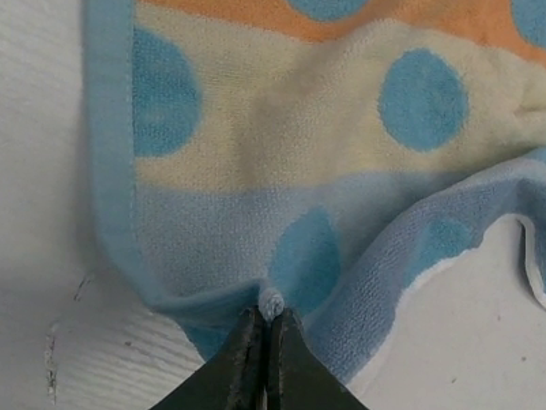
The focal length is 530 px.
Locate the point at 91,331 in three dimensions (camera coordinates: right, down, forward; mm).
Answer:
(-61, 43, 181)

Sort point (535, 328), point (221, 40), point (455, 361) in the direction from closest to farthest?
point (221, 40), point (455, 361), point (535, 328)

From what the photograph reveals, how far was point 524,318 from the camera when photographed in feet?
0.889

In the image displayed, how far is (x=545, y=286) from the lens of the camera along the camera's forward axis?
268 mm

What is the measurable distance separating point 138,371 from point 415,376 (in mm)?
129

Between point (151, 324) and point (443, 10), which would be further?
point (443, 10)

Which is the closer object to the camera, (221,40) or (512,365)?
(221,40)

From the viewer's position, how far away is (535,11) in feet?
0.795

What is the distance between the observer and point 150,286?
0.577 feet

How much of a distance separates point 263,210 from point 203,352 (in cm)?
5.4

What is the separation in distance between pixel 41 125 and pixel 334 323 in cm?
11.8

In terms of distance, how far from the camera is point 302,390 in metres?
0.086

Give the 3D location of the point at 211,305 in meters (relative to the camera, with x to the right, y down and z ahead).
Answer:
(-0.018, 0.031, 0.161)

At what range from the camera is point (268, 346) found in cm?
11.4

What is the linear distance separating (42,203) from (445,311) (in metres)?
0.180

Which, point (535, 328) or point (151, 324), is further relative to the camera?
point (535, 328)

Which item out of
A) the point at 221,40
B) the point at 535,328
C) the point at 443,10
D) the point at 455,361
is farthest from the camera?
the point at 535,328

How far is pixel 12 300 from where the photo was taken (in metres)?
0.171

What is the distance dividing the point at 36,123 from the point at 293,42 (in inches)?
3.61

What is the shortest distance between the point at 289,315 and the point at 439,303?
0.135m

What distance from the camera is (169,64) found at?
0.178 metres

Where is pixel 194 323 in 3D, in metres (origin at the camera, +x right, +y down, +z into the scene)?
(-0.025, 0.038, 0.171)

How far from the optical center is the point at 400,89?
213mm
